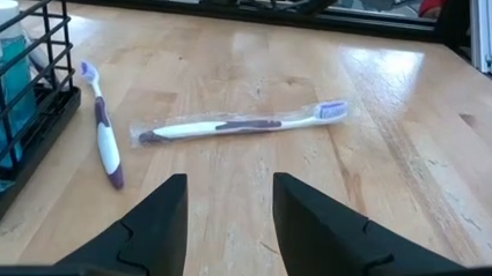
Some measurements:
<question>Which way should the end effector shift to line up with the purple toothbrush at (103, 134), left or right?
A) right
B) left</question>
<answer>B)</answer>
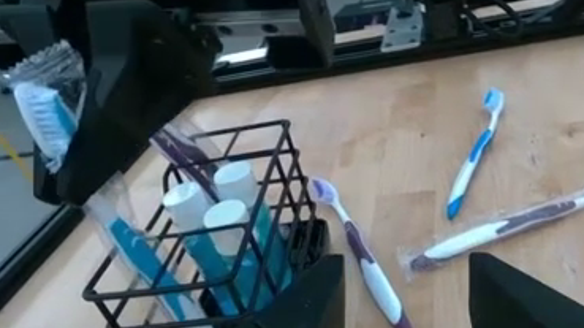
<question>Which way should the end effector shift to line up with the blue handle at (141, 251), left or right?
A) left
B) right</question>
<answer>A)</answer>
